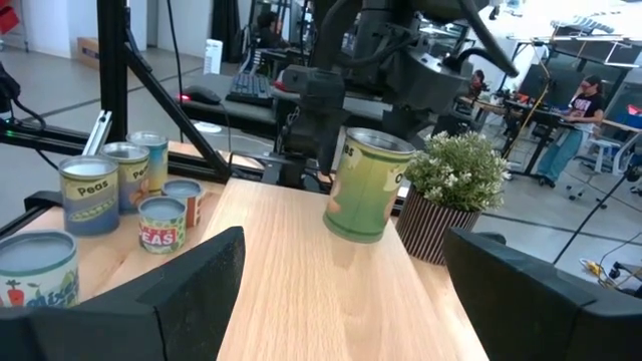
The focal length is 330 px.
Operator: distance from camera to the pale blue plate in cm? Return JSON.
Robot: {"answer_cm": null}
